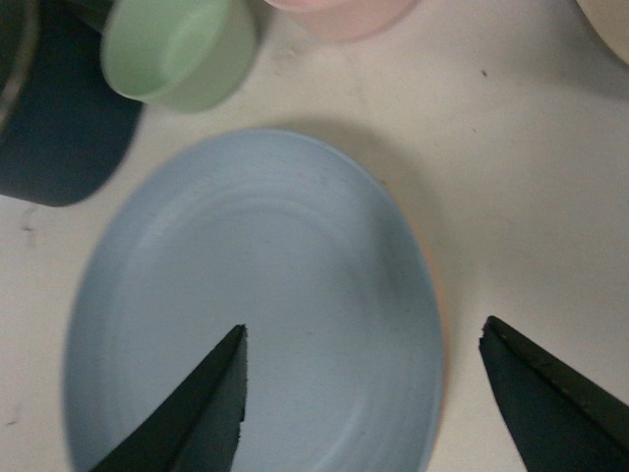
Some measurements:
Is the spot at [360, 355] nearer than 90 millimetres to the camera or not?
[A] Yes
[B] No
B

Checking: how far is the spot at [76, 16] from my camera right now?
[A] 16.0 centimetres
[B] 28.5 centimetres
B

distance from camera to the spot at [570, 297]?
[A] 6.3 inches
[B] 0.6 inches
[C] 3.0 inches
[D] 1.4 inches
A

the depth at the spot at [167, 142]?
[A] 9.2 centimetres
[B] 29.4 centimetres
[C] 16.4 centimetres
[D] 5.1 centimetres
B

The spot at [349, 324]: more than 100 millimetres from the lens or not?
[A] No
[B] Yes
B

